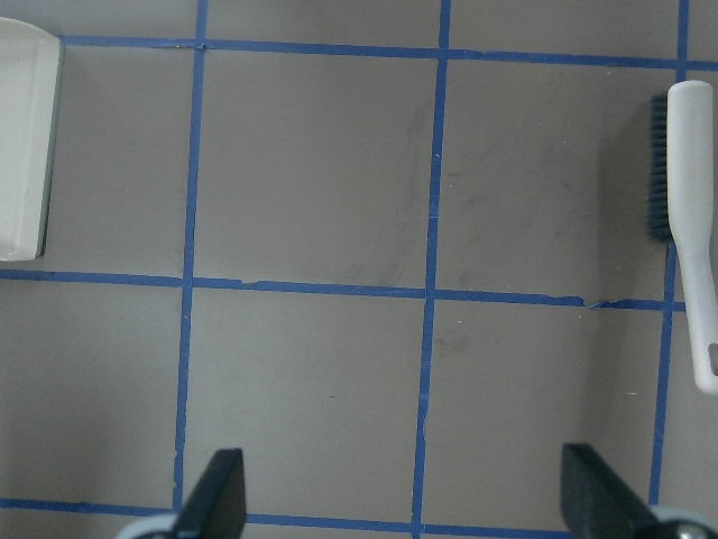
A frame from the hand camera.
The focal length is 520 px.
| the surface at (x=144, y=239) distance from lens | 52.4 centimetres |
| the surface at (x=240, y=143) depth | 52.0 centimetres |
| depth to the surface at (x=290, y=17) | 51.6 centimetres |
| the surface at (x=393, y=249) depth (from camera) | 52.0 centimetres |
| the surface at (x=456, y=201) distance from viewpoint | 51.8 centimetres |
| measured depth of the surface at (x=473, y=252) | 51.9 centimetres |
